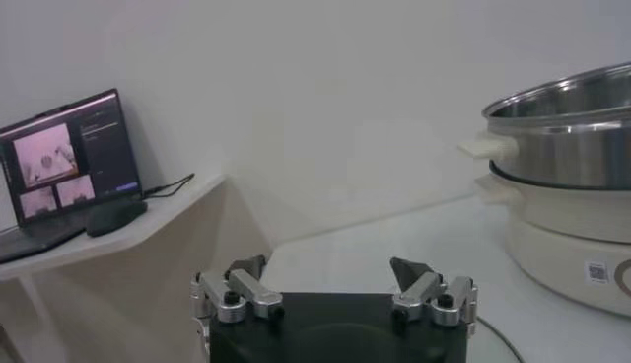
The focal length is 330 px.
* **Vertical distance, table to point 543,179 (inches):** 6
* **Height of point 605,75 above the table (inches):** 8
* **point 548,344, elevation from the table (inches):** 0
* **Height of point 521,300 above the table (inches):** 0
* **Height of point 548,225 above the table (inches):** 4
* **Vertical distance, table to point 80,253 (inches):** 8
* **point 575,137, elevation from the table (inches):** 8
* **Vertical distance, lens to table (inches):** 12
